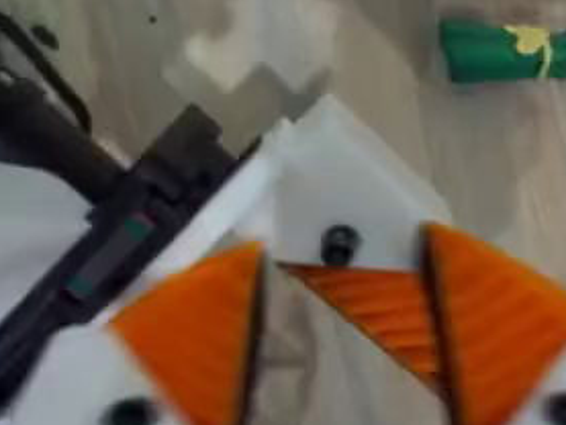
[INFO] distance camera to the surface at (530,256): 0.383 metres
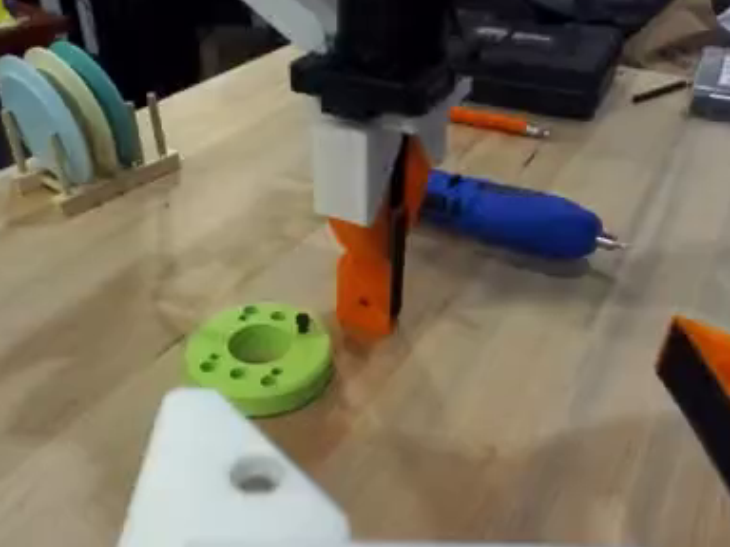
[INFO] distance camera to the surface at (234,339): 0.423 metres
